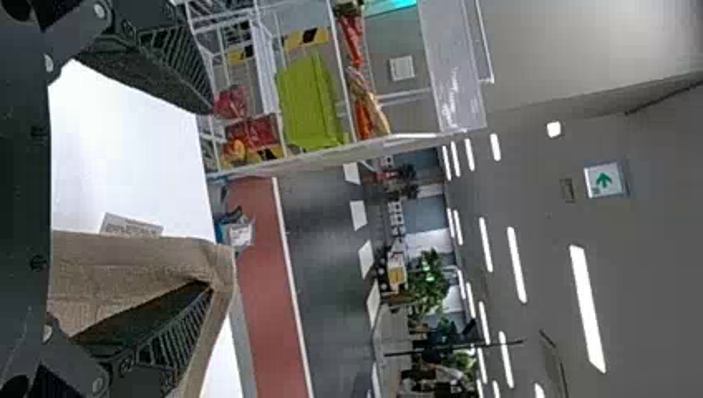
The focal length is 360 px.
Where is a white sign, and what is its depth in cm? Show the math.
Pixel: (604, 176)
Opposite edges: (588, 183), (622, 178)
Apparent span = sqrt((622 - 588)^2 + (183 - 178)^2) = 34 px
True span: about 24.4 cm
Depth = focal length * true span / apparent span = 360 * 24.4 / 34 = 258.4 cm
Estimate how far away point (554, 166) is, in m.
3.899
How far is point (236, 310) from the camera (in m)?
2.050
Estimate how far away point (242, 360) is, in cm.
202.1
